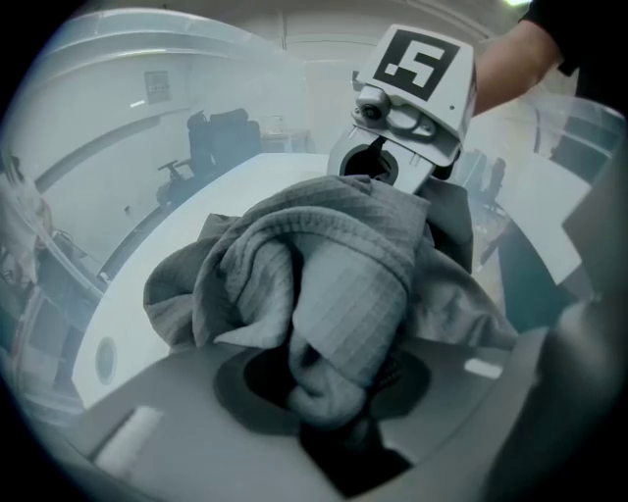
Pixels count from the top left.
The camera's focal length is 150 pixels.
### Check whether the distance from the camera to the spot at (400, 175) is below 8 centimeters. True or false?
false

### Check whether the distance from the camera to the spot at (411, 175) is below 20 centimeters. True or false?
true

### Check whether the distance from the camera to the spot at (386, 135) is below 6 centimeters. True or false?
false

